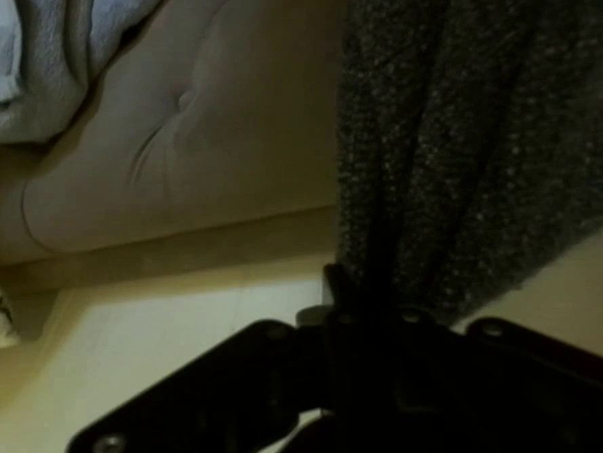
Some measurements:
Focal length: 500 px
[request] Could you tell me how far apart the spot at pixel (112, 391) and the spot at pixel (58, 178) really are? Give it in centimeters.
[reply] 20.2 centimeters
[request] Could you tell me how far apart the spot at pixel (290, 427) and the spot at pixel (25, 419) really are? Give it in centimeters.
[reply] 46.3 centimeters
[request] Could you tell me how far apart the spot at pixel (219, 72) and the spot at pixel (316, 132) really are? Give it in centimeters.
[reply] 9.9 centimeters
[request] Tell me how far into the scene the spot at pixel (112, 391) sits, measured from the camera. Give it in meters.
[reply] 0.449 meters
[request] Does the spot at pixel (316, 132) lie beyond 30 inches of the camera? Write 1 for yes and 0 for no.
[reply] 0
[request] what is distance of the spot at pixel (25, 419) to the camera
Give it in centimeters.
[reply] 47.0 centimeters
